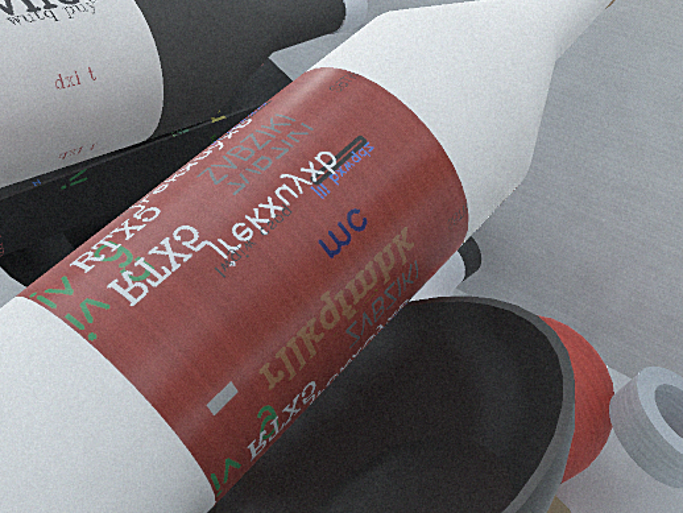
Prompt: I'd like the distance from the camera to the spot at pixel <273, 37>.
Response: Its depth is about 431 millimetres.

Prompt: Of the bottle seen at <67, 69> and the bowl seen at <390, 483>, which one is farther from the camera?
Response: The bottle is more distant.

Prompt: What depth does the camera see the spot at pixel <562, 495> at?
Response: About 425 millimetres from the camera.

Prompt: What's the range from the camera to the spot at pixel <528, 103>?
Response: About 280 millimetres.

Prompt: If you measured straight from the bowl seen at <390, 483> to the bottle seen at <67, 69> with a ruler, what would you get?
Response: My estimate is 194 millimetres.

